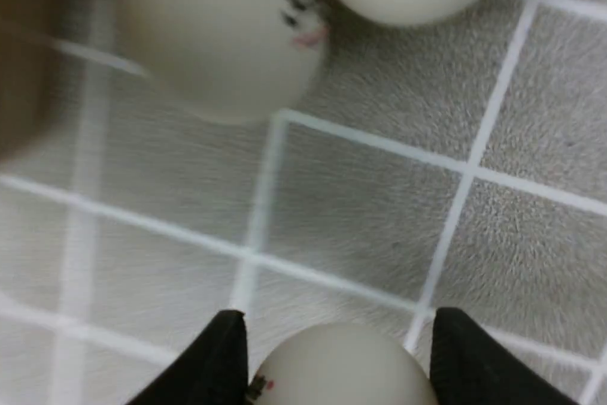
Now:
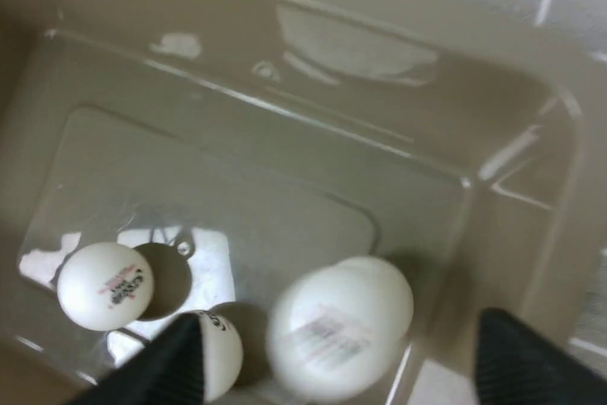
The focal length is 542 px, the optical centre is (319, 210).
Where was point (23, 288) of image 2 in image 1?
out of view
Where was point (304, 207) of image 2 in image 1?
out of view
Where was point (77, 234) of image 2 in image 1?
out of view
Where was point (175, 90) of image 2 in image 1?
out of view
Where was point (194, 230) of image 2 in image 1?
out of view
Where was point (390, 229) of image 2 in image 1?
out of view
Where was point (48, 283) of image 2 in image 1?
out of view
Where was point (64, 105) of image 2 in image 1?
out of view
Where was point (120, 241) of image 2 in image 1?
out of view
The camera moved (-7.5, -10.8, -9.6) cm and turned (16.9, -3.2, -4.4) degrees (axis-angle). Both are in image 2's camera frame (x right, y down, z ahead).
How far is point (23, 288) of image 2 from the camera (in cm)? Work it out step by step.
Same point in image 1: out of view, so can't triangulate
Estimated depth ≈ 28.6 cm
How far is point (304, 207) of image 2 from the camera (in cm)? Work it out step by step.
Same point in image 1: out of view, so can't triangulate
Estimated depth ≈ 25.6 cm
